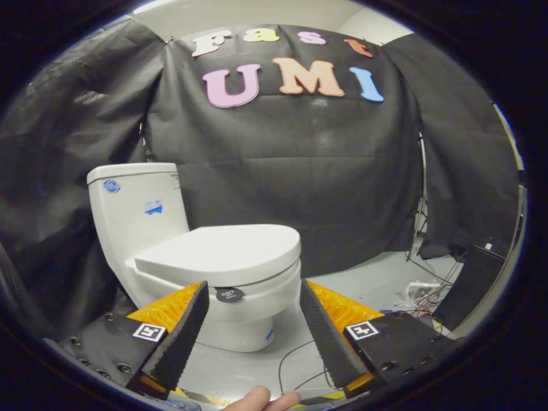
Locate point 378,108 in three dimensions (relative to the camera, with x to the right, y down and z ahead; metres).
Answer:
(0.565, -0.591, 0.750)

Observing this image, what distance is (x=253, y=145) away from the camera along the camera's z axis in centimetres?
77.3

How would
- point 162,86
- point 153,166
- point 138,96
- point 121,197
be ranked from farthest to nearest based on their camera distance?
point 162,86 → point 138,96 → point 153,166 → point 121,197

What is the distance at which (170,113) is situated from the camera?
0.744 meters

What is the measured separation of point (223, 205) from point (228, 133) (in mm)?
377

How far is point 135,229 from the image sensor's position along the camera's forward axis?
0.426 m

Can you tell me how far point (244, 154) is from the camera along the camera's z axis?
780mm

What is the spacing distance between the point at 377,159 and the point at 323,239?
20.67 inches

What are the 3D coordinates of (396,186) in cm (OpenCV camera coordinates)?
(64.9, -11.8, 83.2)

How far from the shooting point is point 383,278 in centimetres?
81.8

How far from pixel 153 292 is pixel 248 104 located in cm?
88.9

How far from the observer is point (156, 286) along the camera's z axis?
295mm

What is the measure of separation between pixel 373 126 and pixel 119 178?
3.526ft

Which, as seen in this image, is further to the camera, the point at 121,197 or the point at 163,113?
the point at 163,113

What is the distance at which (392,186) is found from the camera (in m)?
0.832

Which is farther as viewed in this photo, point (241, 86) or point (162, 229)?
point (241, 86)

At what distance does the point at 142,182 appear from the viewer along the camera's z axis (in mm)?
478
